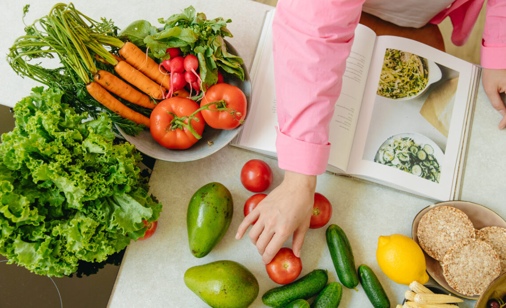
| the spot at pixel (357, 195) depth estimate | 29.8 in. |
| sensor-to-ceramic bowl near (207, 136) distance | 28.4 in. |
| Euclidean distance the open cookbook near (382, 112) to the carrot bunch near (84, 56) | 21.7 in. |
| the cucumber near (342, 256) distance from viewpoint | 27.1 in. |
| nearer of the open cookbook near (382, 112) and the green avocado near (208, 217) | The green avocado. |
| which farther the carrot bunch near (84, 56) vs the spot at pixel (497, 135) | The spot at pixel (497, 135). |
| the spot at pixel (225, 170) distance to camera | 29.6 in. |
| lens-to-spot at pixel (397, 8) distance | 31.2 in. |
